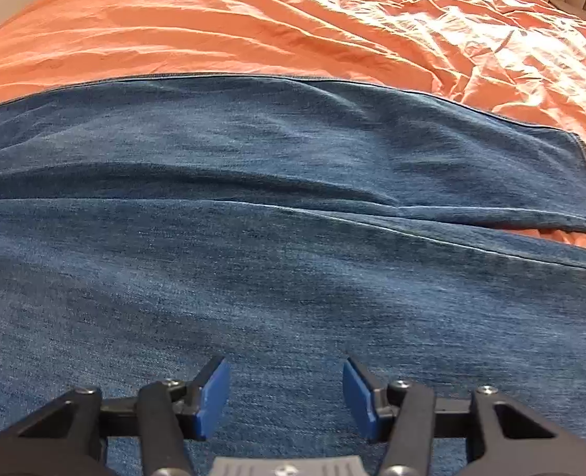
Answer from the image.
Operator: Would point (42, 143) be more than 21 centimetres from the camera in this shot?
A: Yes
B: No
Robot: A
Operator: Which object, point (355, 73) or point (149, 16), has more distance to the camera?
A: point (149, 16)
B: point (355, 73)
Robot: A
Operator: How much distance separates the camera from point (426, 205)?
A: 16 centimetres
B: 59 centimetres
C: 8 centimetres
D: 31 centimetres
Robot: D
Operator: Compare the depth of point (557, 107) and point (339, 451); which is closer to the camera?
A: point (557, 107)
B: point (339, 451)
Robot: B
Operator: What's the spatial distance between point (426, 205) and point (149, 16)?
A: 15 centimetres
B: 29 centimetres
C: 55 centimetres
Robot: C
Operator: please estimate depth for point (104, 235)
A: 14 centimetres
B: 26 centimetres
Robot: B
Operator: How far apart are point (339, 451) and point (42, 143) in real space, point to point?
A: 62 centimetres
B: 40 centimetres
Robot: B
